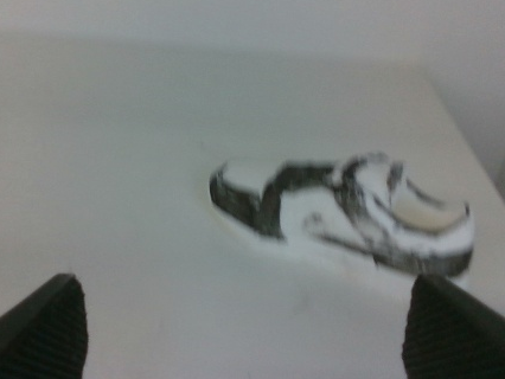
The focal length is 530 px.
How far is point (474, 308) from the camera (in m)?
0.10
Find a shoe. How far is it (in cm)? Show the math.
Position in the image: (351, 204)
Endpoints: (216, 171), (472, 231)
Apparent size = sqrt((472 - 216)^2 + (231 - 171)^2) = 263 px
Actual size ≈ 15.5 cm
Depth = focal length * actual size / apparent size = 530 * 15.5 / 263 = 31.2 cm
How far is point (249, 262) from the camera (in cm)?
33.3
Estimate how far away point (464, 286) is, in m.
0.32
